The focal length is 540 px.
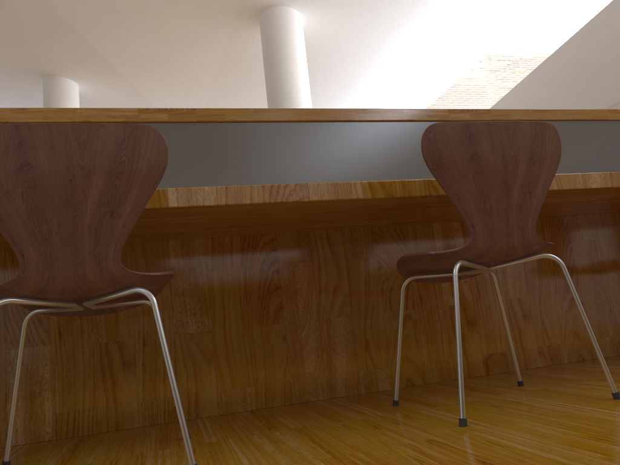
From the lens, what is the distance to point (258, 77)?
6.62 m

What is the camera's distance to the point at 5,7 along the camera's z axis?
5346 mm

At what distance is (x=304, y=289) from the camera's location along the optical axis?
1.80 m

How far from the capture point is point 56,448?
139cm

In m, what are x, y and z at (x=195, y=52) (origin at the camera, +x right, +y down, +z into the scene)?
(-1.29, -2.04, 6.07)

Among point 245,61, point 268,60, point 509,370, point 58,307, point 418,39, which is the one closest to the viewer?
point 58,307

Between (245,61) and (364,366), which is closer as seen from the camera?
(364,366)

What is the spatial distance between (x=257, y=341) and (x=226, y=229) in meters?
0.38

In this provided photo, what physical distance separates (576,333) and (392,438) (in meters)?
1.26

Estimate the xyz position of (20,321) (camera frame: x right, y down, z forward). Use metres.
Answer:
(-0.84, 0.26, 1.57)

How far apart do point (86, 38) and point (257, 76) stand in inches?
76.7

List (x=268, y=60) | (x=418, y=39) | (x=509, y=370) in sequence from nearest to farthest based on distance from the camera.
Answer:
(x=509, y=370) < (x=268, y=60) < (x=418, y=39)

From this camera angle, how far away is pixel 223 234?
1723mm

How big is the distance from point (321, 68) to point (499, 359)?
5071 mm

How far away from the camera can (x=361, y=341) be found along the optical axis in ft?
5.96

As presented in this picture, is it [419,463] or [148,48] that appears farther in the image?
[148,48]

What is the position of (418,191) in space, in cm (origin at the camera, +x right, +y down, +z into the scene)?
(30, -11, 147)

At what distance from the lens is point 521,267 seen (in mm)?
2027

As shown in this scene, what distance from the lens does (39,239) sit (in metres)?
1.03

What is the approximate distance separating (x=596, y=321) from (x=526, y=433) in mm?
1244

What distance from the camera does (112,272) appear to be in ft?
3.48

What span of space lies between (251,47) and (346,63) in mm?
1121

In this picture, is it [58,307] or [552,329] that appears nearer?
[58,307]
